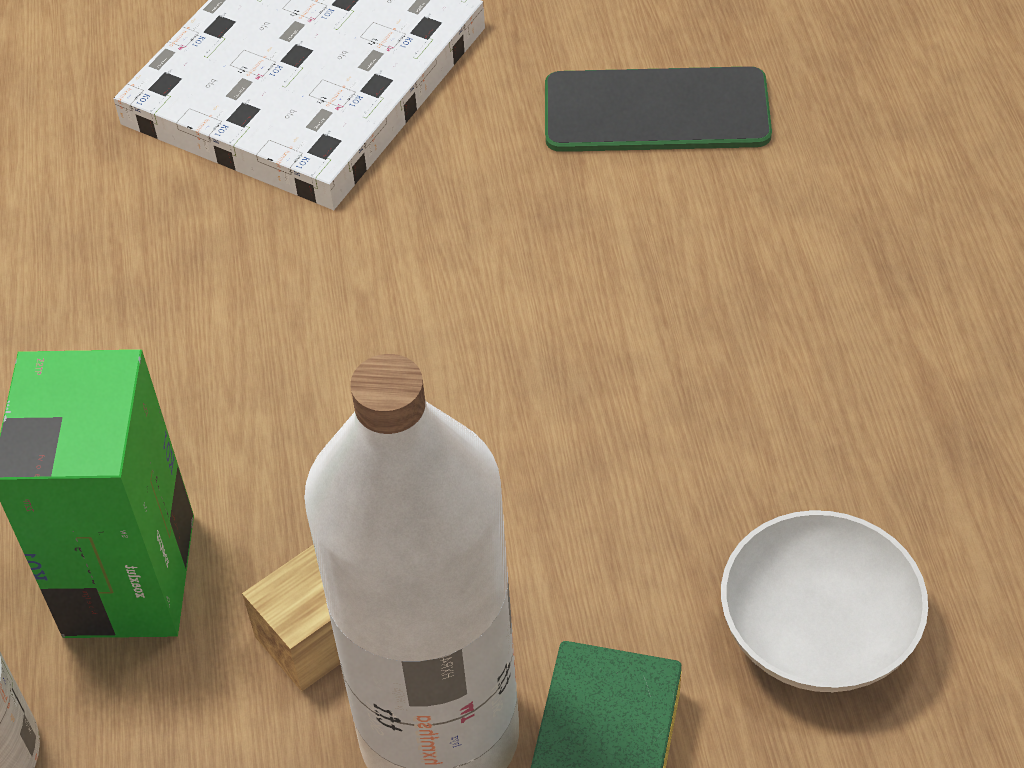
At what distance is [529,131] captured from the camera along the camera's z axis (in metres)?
1.295

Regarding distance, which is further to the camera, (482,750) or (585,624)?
(585,624)

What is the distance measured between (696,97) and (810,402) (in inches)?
10.54

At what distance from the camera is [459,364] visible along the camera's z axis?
3.842 ft

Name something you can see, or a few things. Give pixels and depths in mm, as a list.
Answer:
- bottle [416,577]: 809 mm
- bowl [824,600]: 1052 mm

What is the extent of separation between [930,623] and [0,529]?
0.546 m

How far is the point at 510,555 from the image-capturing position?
108.3cm

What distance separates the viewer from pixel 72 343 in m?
1.194

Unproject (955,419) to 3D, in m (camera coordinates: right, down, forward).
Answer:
(0.269, 0.022, 1.130)

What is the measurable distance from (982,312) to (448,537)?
0.510 metres

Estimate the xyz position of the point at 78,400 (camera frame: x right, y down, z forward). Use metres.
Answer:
(-0.224, 0.009, 0.962)

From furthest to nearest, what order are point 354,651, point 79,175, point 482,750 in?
point 79,175 → point 482,750 → point 354,651

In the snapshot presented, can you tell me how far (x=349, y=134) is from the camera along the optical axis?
4.140 feet

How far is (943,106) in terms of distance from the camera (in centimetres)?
129.4

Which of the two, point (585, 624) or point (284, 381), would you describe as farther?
point (284, 381)

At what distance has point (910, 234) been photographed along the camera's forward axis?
4.012ft

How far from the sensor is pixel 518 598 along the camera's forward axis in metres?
1.065

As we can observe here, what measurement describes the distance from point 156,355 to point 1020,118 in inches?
23.97
